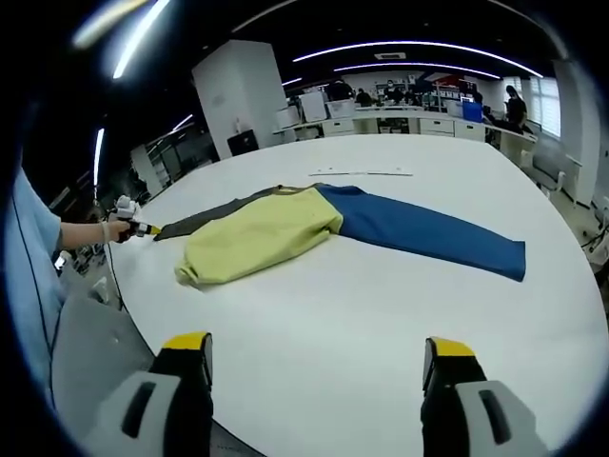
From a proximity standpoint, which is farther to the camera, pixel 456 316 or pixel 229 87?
pixel 229 87

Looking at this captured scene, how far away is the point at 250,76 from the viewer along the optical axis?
6.832ft

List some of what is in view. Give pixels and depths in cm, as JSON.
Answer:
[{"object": "garment", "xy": [314, 223], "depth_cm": 31.3}]

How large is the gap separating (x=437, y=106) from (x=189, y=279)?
6.127 meters

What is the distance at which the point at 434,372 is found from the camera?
0.063 metres

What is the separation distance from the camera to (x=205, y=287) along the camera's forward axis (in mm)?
292

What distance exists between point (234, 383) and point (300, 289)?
14.1cm

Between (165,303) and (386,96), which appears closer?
(165,303)

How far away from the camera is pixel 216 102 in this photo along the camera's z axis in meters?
2.285

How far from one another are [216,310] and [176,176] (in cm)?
577.6

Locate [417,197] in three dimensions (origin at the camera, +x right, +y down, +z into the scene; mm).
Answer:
(206, -92, 359)

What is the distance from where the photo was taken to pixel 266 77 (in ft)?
7.685

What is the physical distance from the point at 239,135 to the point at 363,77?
435.3 cm

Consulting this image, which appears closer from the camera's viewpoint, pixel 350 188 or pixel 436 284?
pixel 436 284

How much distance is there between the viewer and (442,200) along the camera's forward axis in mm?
333

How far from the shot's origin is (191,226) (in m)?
0.504

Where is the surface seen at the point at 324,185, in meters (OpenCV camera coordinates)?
(0.022, -0.134, 0.448)

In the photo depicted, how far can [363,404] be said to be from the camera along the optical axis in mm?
132
